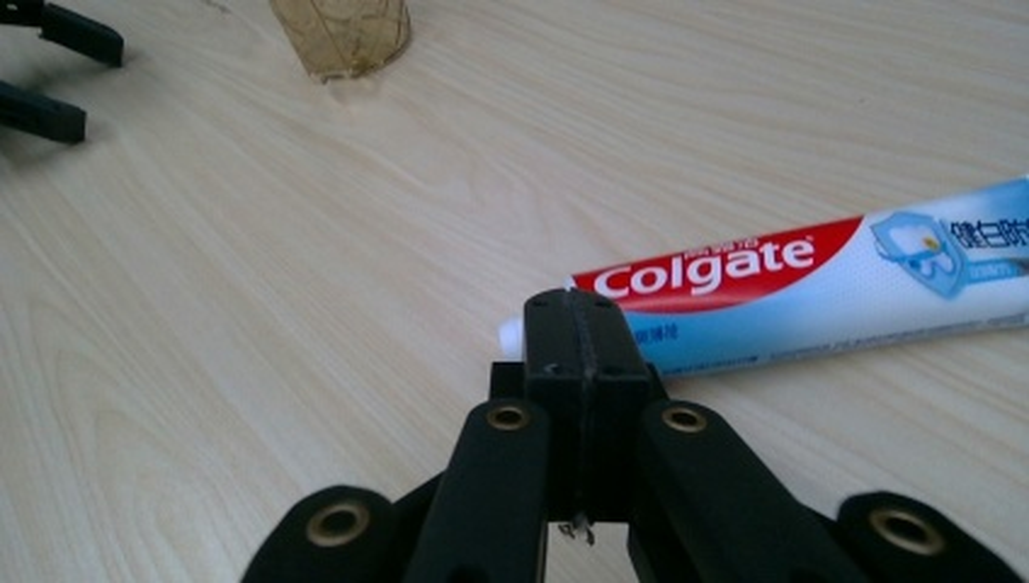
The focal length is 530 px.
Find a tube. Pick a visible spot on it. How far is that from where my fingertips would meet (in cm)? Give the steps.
Where the fingertips would meet: pixel (555, 322), depth ≈ 11.2 cm
Tube: pixel (802, 285), depth ≈ 16.0 cm
Forward = object depth - fingertip depth = 16.0 - 11.2 = 4.8 cm
Right of the fingertips ≈ 7.9 cm
Down from the fingertips ≈ -0.8 cm
Distance = √(forward² + right² + down²) = √(4.8² + 7.9² + (-0.8)²) = 9.3 cm
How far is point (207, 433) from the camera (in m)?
0.194
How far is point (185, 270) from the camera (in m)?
0.243
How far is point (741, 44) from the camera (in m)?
0.281
